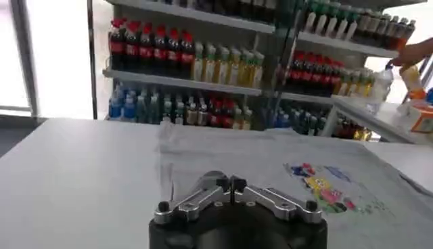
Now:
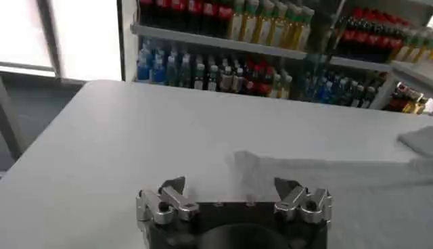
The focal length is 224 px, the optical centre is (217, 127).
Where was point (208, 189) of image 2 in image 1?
[127, 192]
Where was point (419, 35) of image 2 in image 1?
[354, 74]
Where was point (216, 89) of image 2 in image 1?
[183, 124]
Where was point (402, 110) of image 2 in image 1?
[352, 137]
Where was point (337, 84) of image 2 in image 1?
[293, 116]
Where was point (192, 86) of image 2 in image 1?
[160, 121]
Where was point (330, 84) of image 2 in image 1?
[287, 116]
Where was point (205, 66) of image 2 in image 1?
[172, 104]
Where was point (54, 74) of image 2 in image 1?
[30, 114]
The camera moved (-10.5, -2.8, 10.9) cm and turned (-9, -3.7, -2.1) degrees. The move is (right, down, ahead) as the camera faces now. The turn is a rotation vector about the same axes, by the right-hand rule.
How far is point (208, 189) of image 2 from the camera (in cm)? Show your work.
Same point in image 1: (127, 192)
Lens distortion: small
Without the rotation = (127, 192) rotated by (9, 3.7, 2.1) degrees = (144, 151)
Disparity in x = 144 - 208 = -64 px
Pixels from centre = 144 - 217 = -73 px
Depth = (focal length × move right - pixels from centre × move ahead) / disparity = (224 × (-10.5) - (-73) × 10.9) / (-64) = (-2352 - (-795.7)) / (-64) = -1556.3 / (-64) = 24.3 cm
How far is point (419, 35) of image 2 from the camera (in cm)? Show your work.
Same point in image 1: (354, 74)
Lens distortion: small
Without the rotation = (354, 74) rotated by (9, 3.7, 2.1) degrees = (385, 38)
Disparity in x = 385 - 419 = -34 px
Pixels from centre = 385 - 217 = 168 px
Depth = (focal length × move right - pixels from centre × move ahead) / disparity = (224 × (-10.5) - 168 × 10.9) / (-34) = (-2352 - 1831.2) / (-34) = -4183.2 / (-34) = 123.0 cm
